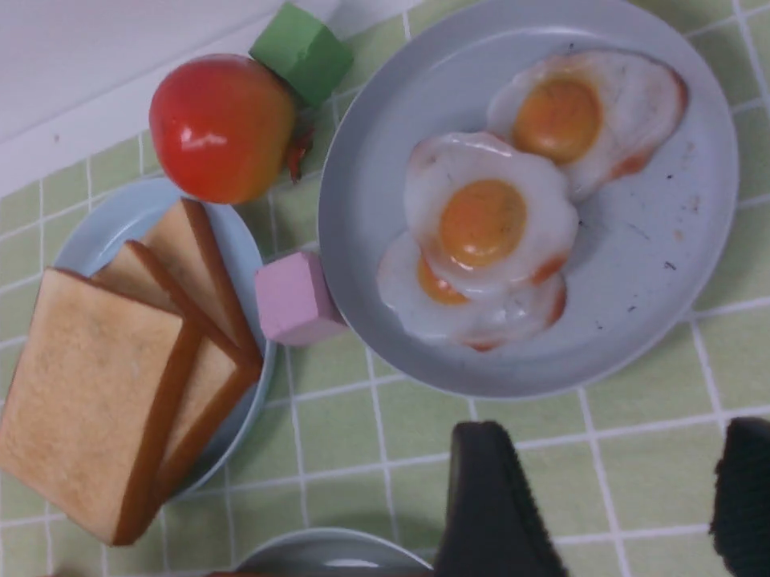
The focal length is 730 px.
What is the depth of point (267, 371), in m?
0.373
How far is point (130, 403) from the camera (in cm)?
37.0
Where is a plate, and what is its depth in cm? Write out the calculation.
Location: (656, 217)
Opposite edges: (319, 199), (735, 199)
Span in the image = 735 - 319 = 416 px
True span: about 18.4 cm
Depth = focal length * true span / span in the image = 730 * 18.4 / 416 = 32.3 cm
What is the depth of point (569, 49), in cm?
33.3
